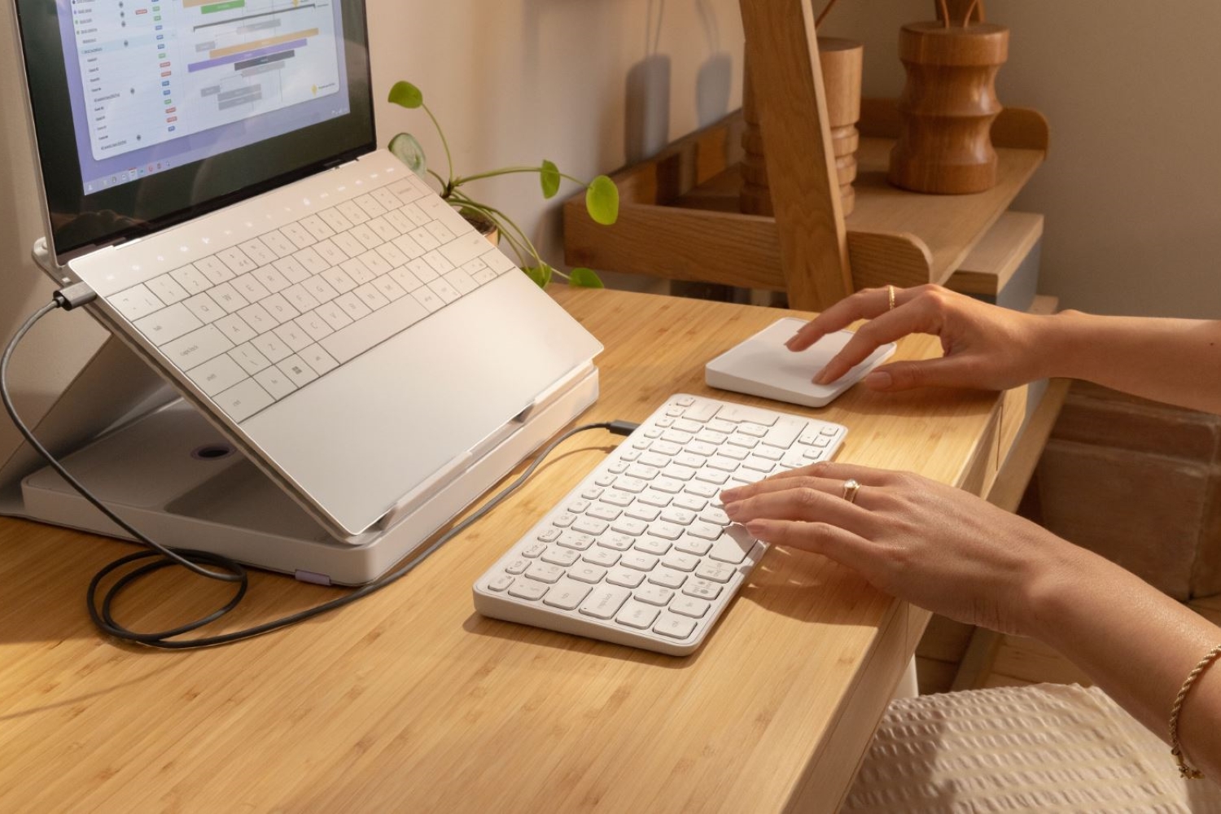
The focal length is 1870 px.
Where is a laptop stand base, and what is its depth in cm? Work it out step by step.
Pixel: (259, 511)
Edge pixels: (10, 511), (596, 395)
Size in pixels = sqrt((596 - 10)^2 + (511 - 395)^2) = 597 px
True size: about 41.5 cm
Depth = focal length * true size / size in pixels = 1870 * 41.5 / 597 = 130.0 cm
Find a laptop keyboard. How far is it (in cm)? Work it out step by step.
Pixel: (312, 292)
Edge pixels: (158, 347), (476, 234)
Size in pixels = sqrt((476 - 158)^2 + (347 - 234)^2) = 337 px
True size: about 24.1 cm
Depth = focal length * true size / size in pixels = 1870 * 24.1 / 337 = 133.7 cm
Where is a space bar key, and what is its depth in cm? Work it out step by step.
Pixel: (373, 329)
Edge pixels: (327, 352), (422, 305)
Size in pixels = sqrt((422 - 327)^2 + (352 - 305)^2) = 106 px
True size: about 7.6 cm
Depth = focal length * true size / size in pixels = 1870 * 7.6 / 106 = 134.1 cm
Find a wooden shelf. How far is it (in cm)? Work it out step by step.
Pixel: (747, 246)
Edge pixels: (564, 231), (1018, 190)
Size in pixels = sqrt((1018 - 564)^2 + (231 - 190)^2) = 456 px
True size: about 50.5 cm
Depth = focal length * true size / size in pixels = 1870 * 50.5 / 456 = 207.1 cm
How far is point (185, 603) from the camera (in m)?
1.218
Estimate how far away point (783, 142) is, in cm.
189.3
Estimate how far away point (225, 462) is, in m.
1.329
